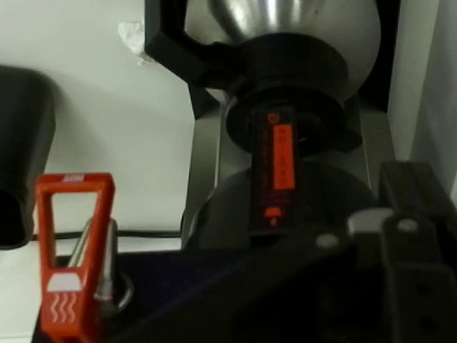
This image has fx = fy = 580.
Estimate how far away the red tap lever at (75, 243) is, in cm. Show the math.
Real size ≈ 5.9 cm
Edges: (75, 173), (75, 341)
Size in the image = 341 - 173 = 168 px
Depth = focal length * real size / size in the image = 580 * 5.9 / 168 = 20.4 cm
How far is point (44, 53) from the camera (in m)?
0.607
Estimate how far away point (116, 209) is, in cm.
82.7
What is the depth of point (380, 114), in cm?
62.7
